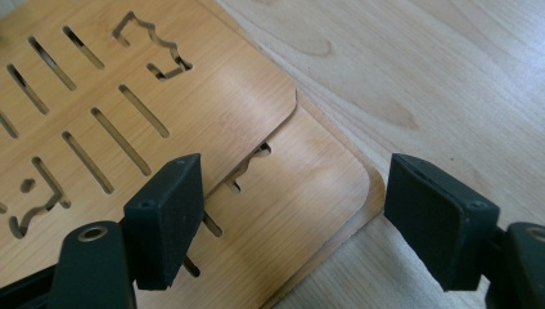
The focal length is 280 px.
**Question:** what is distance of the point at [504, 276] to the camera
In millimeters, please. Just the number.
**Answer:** 57

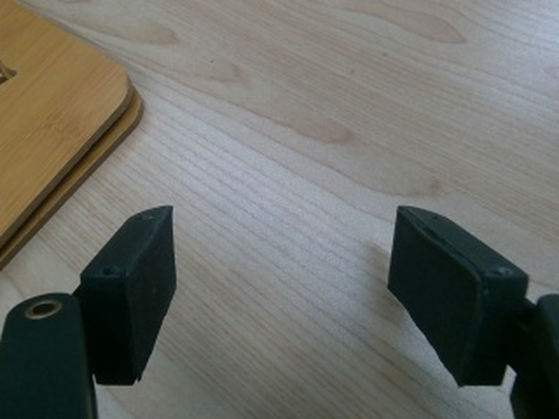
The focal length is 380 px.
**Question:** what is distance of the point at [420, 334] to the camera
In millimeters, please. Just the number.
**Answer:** 114

